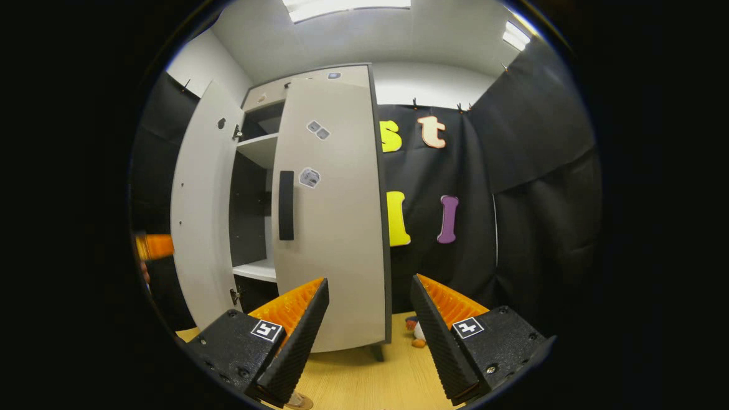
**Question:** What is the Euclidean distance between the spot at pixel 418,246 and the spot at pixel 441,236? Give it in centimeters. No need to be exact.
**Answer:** 14 centimeters

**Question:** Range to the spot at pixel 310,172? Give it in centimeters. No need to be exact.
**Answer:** 38 centimeters

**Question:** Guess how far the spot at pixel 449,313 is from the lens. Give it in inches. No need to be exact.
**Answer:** 3 inches

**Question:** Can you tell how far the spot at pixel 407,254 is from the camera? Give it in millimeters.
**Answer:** 922 millimeters

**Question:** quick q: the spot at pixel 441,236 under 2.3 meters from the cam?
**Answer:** Yes

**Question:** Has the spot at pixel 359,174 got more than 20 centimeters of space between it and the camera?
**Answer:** Yes

